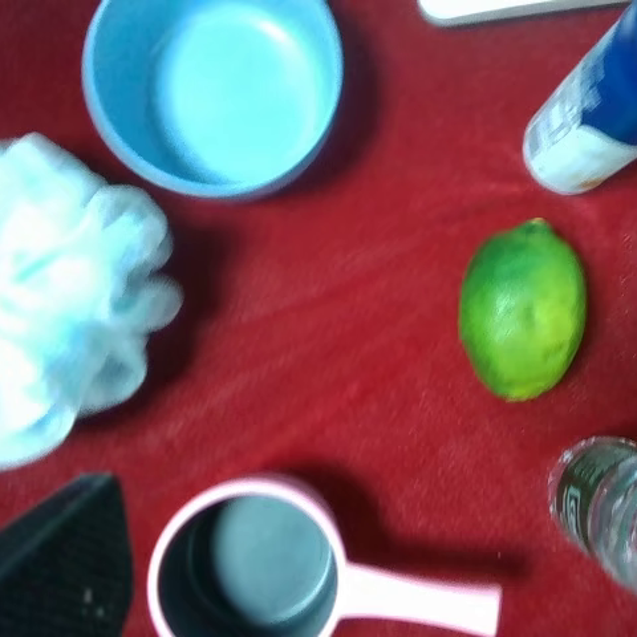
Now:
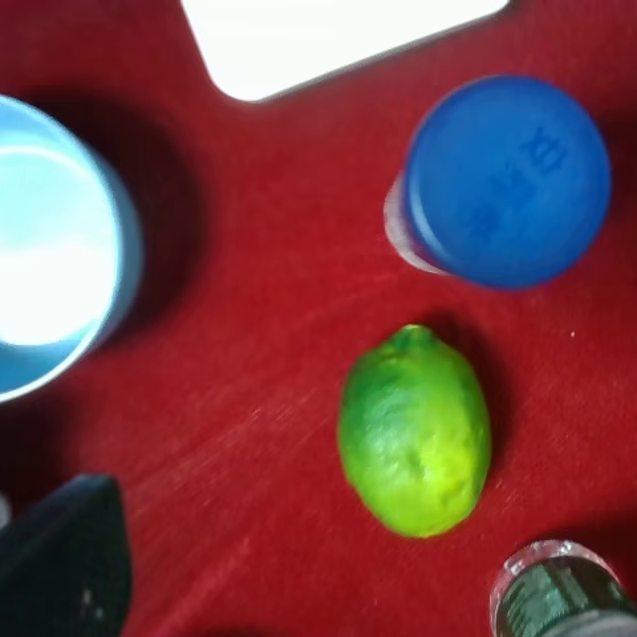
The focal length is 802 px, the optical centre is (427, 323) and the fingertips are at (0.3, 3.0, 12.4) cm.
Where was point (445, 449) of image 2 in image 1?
[555, 310]
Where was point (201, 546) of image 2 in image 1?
[318, 381]
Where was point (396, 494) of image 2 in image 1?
[508, 340]
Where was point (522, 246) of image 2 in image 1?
out of view
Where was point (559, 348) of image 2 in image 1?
out of view
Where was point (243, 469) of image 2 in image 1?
[366, 323]
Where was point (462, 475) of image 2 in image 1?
[563, 338]
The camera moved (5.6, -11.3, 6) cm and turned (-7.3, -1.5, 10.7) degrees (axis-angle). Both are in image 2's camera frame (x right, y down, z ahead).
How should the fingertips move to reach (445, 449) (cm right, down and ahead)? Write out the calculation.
Same point in image 1: (555, 310)
Lens distortion: small
Corrected for the turn = (555, 310) rotated by (7.3, 1.5, -10.7) degrees = (564, 181)
Parallax in y = 181 - 449 = -268 px
Pixels from centre = 181 - 323 = -142 px
Depth = (focal length * move down - pixels from centre * move ahead) / parallax = (802 * (-11.3) - (-142) * 6) / (-268) = (-9062.6 - (-852)) / (-268) = -8210.6 / (-268) = 30.6 cm
Right of the camera = (x - centre x) * depth / focal length = (445 - 427) * 30.6 / 802 = 0.7 cm
Down from the camera = (y - centre y) * depth / focal length = (449 - 323) * 30.6 / 802 = 4.8 cm
Offset = (right, down, depth) - fingertips = (0.7, 4.8, 30.6) - (0.3, 3.0, 12.4) = (0.4, 1.8, 18.2) cm
Between the fingers? no
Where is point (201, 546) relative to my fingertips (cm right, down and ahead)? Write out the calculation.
Same point in image 1: (318, 381)
Lens distortion: small
Corrected for the turn = (318, 381) rotated by (7.3, 1.5, -10.7) degrees = (343, 296)
Parallax in y = 296 - 546 = -250 px
Pixels from centre = 296 - 323 = -27 px
Depth = (focal length * move down - pixels from centre * move ahead) / parallax = (802 * (-11.3) - (-27) * 6) / (-250) = (-9062.6 - (-162)) / (-250) = -8900.6 / (-250) = 35.6 cm
Right of the camera ~ -9.9 cm
Down from the camera ~ 9.8 cm
Offset = (right, down, depth) - fingertips = (-9.9, 9.8, 35.6) - (0.3, 3.0, 12.4) = (-10.2, 6.8, 23.2) cm
Between the fingers? no
